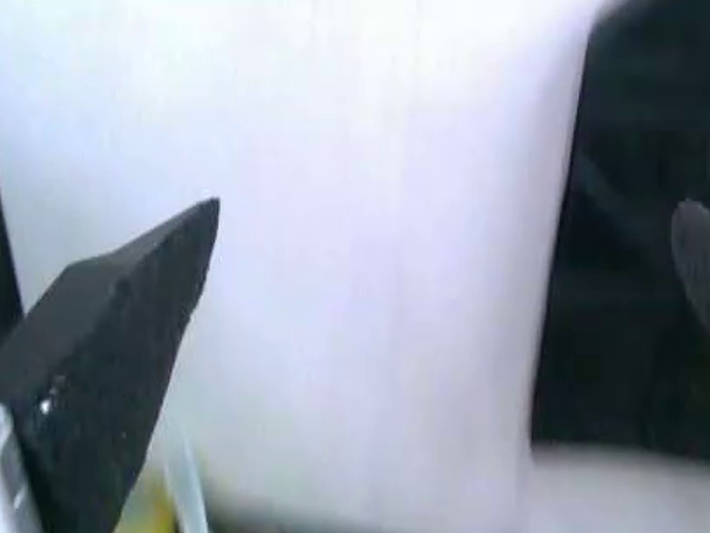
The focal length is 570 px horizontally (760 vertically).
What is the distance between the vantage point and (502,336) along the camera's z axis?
441mm

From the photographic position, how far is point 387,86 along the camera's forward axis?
1.246ft

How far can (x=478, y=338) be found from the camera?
1.462 ft

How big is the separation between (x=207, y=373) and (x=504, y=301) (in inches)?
10.28

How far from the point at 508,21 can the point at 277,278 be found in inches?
9.00

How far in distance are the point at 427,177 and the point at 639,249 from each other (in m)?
0.147

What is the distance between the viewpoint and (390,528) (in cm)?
54.8

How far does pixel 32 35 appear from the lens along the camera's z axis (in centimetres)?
41.8

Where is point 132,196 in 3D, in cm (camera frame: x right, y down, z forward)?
(-17.2, -4.2, 45.6)

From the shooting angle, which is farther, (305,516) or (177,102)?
(305,516)

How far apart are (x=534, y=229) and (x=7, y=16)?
1.284 ft

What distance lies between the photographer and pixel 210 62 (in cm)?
39.8

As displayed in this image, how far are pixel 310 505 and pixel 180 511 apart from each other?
0.115 m

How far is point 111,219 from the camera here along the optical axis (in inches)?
18.44

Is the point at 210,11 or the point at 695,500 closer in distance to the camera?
the point at 210,11

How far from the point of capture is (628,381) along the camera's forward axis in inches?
15.71

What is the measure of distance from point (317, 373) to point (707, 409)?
29.9 cm

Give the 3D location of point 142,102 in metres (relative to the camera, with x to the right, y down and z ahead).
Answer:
(-0.153, -0.090, 0.421)

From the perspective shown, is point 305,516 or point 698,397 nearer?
point 698,397

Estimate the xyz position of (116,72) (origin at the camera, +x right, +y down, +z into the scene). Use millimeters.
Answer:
(-170, -105, 416)

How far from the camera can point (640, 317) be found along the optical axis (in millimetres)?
380
